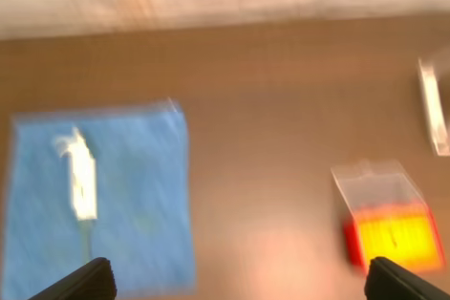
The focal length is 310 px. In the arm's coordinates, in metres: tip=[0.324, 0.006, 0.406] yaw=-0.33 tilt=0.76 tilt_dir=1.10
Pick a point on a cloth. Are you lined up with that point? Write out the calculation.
Cloth: at (135, 219)
Where the gripper would land if lowered vertically: (215, 256)
Offset right in the picture ≈ -0.133 m
Offset up in the picture ≈ 0.055 m
Picture right, in the arm's axes = (cos(yaw), sin(yaw)) = (cos(-0.33), sin(-0.33)) = (0.946, -0.324)
Picture up, in the arm's axes = (-sin(yaw), cos(yaw)) = (0.324, 0.946)
Move = offset right · picture right + offset up · picture up = -0.133 · (0.946, -0.324) + 0.055 · (0.324, 0.946) = (-0.108, 0.095) m
New position = tip + move = (0.324, 0.006) + (-0.108, 0.095) = (0.216, 0.101) m
Length of the move = √((-0.108)² + 0.095²) = 0.144 m
Lined up (within 0.02 m)? 0.144 ≥ 0.02, so no
